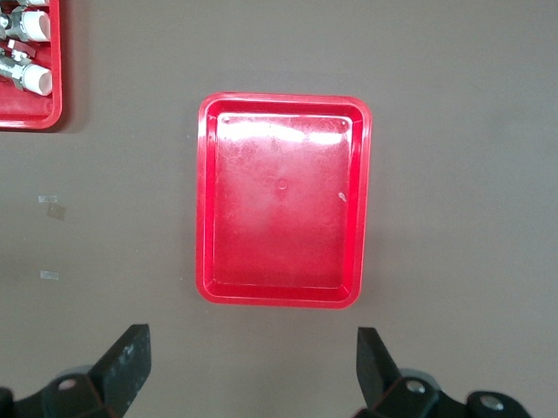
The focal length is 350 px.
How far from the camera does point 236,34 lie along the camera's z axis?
1.823 feet

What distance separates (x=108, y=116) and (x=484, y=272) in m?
0.678

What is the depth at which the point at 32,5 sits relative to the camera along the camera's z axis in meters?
0.530

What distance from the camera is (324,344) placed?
0.608 metres

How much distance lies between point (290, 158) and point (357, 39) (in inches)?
8.50

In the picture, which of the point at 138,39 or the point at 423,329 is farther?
the point at 423,329

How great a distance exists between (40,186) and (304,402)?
58.8 cm

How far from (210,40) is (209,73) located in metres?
0.051

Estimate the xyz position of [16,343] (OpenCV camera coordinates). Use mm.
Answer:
(-463, 239, 621)

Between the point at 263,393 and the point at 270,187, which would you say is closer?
the point at 270,187

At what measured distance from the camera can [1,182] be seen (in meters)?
0.591

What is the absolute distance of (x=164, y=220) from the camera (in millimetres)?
591

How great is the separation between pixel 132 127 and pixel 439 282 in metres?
0.573

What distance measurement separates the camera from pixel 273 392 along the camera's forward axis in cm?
62.0

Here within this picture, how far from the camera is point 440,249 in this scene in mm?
585

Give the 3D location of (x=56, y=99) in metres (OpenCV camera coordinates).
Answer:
(-0.347, -0.170, 0.544)

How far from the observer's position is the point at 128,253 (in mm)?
599

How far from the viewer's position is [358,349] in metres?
0.145

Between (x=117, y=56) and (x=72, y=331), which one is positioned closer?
(x=117, y=56)

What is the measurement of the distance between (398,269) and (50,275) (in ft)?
1.956

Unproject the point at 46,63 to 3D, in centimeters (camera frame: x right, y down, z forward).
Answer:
(-37.0, -23.2, 55.4)
